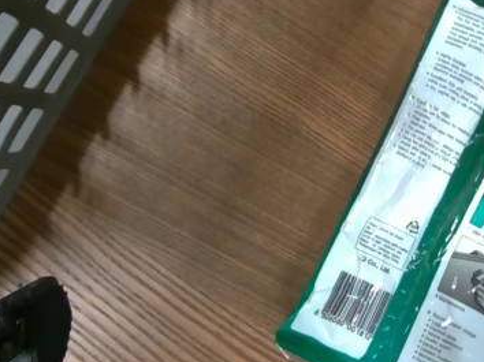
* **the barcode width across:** 1.4 inches
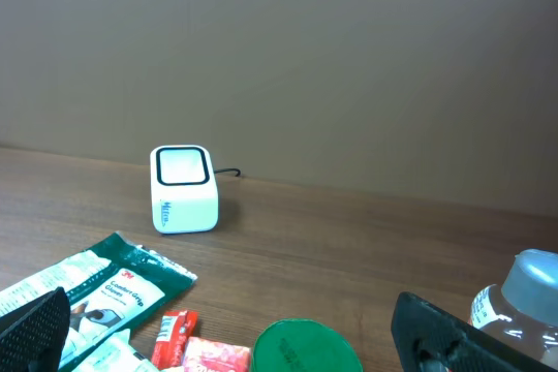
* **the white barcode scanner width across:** 3.4 inches
